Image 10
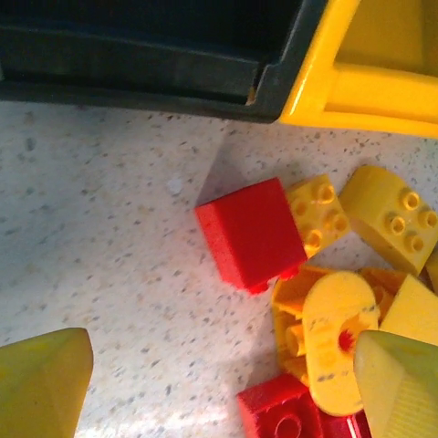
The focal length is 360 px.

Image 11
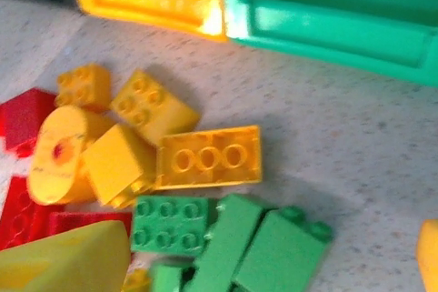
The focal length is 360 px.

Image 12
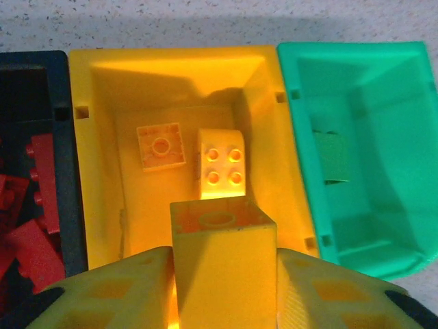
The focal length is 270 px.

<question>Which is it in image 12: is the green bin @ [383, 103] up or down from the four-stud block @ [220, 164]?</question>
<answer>Up.</answer>
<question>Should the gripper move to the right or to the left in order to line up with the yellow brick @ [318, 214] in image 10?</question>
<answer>Right.</answer>
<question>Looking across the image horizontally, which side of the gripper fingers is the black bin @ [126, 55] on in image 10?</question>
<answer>Left.</answer>
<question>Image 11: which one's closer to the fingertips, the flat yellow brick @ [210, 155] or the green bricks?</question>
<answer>The green bricks.</answer>
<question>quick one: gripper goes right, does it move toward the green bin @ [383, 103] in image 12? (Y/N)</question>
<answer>Y.</answer>
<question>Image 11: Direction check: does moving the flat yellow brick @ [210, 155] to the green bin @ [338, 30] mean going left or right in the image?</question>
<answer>Right.</answer>
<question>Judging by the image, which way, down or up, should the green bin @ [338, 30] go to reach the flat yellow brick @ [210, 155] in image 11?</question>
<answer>Down.</answer>
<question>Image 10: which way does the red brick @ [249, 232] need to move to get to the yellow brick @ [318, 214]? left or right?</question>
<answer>Right.</answer>
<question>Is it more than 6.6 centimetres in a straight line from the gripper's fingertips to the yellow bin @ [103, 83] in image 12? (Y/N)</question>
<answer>Y.</answer>
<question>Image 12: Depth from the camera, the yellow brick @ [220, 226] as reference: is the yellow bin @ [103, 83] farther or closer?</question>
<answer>Farther.</answer>
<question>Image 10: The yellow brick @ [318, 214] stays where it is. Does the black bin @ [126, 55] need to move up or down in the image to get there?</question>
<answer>Down.</answer>
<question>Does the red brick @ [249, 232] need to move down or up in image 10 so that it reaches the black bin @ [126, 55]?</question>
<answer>Up.</answer>
